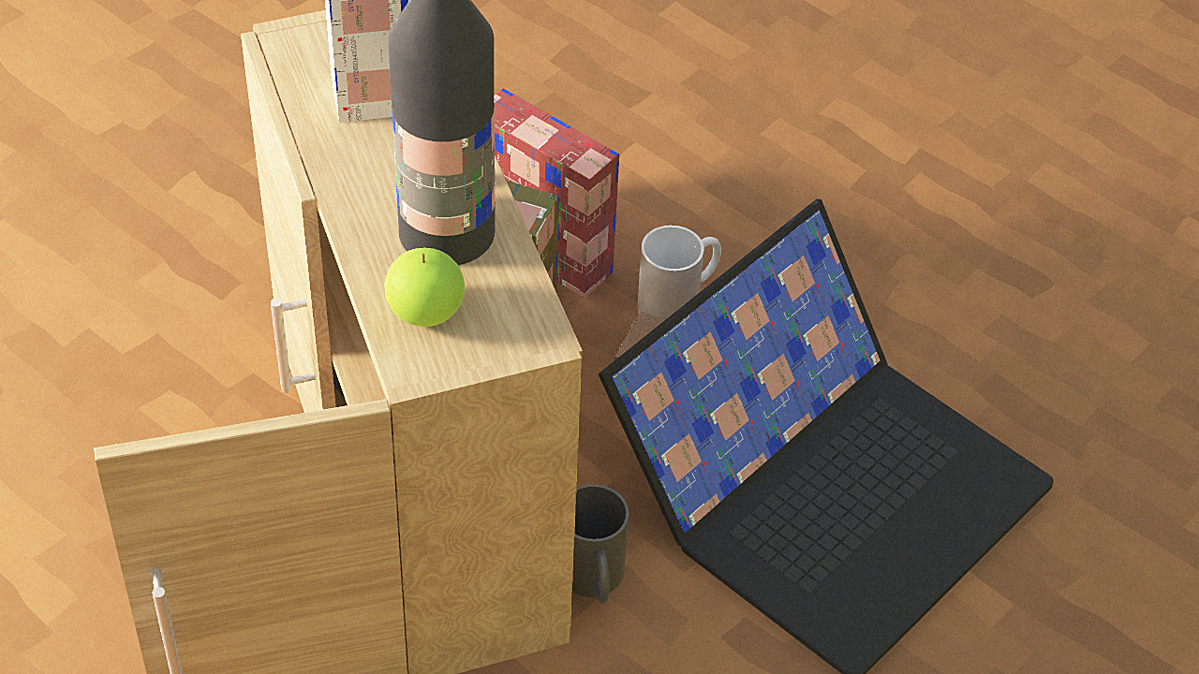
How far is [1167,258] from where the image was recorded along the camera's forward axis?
2.570 m

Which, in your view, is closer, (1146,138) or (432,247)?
(432,247)

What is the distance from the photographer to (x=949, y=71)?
2781 mm

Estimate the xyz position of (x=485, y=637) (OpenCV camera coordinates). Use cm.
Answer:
(-11.4, 30.1, 211.9)

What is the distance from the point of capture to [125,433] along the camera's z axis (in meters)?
2.340

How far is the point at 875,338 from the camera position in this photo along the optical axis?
2.414 m

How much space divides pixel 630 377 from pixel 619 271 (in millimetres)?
356

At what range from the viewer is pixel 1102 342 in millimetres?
2478

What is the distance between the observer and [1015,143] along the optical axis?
269.5cm

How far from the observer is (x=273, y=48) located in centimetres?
208.9

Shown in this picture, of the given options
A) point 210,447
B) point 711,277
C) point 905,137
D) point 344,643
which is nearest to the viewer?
point 210,447

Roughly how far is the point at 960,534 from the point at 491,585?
54.2 cm

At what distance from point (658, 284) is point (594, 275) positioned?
0.345ft

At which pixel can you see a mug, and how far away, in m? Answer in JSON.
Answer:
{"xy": [601, 554], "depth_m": 2.148}

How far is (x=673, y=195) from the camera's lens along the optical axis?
261.4 cm

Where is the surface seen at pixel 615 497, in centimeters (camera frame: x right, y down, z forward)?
(1.7, 16.6, 218.7)

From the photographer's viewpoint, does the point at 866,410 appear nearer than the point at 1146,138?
Yes

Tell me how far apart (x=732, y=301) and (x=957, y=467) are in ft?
1.039
